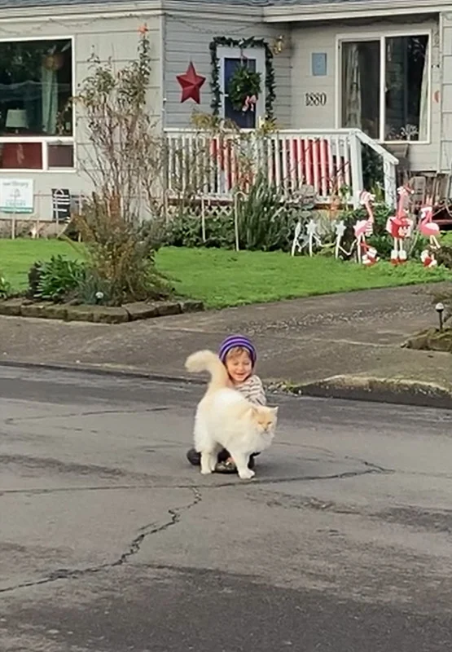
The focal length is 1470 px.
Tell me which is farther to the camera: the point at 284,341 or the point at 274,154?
the point at 274,154

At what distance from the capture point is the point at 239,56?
24266 mm

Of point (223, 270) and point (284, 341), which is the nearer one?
point (284, 341)

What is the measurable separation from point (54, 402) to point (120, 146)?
8.06 metres

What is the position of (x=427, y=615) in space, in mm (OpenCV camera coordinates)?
(804, 1153, 5848)

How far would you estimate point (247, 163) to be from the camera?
71.4ft

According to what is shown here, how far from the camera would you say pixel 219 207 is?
2252 cm

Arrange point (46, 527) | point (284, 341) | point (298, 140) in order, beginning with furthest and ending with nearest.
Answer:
1. point (298, 140)
2. point (284, 341)
3. point (46, 527)

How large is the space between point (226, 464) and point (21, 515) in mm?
1490

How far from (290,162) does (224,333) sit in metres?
8.58

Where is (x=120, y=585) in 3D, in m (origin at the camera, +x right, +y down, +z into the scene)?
(-0.45, 1.11, 6.27)

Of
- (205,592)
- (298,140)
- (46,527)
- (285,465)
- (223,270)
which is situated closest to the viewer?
(205,592)

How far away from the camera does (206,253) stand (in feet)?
68.4

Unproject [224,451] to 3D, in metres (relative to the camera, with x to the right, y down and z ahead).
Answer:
(-0.01, 0.73, 8.54)

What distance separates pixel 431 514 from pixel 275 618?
1.93 meters

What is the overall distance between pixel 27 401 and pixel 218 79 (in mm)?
13701

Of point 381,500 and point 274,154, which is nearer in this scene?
point 381,500

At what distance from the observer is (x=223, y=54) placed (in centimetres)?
2412

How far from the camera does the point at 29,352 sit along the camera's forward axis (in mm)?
13922

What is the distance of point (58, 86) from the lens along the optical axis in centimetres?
2469

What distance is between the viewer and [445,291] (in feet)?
51.1

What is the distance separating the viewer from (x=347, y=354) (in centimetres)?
1298

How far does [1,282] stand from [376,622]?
11.6m
